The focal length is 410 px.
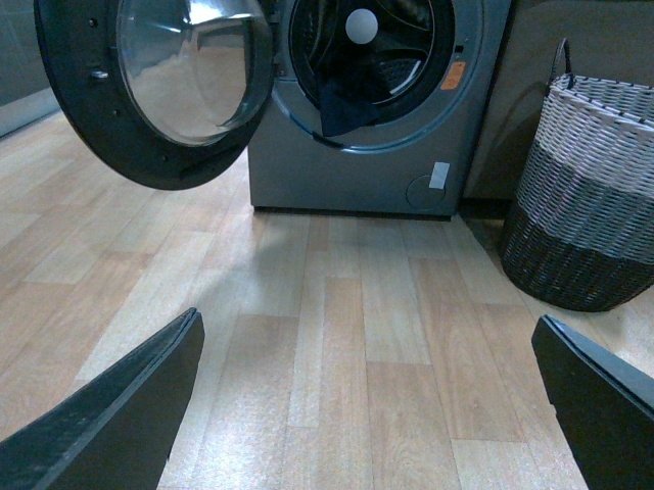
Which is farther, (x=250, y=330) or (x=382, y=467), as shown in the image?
(x=250, y=330)

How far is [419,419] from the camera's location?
2.247 ft

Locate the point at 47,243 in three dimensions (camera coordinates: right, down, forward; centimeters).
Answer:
(-70.4, -1.7, 101.9)

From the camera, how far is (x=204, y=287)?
926 mm

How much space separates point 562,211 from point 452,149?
332 millimetres

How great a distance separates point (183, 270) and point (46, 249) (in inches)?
14.05

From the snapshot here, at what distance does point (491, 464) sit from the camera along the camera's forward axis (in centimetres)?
62.2

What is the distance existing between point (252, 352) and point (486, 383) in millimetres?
445

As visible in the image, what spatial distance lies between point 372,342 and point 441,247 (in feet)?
1.36

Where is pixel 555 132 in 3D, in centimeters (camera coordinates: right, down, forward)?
(47.8, -24.7, 84.4)

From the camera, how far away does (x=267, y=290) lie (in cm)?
93.0

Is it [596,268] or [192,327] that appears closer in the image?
[192,327]

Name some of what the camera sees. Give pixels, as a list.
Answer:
- machine [348,183]

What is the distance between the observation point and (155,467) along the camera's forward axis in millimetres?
82

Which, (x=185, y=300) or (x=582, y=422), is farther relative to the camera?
(x=185, y=300)

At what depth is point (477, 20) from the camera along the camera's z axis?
884 mm

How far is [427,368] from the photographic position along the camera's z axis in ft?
2.56

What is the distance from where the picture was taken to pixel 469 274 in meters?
1.03
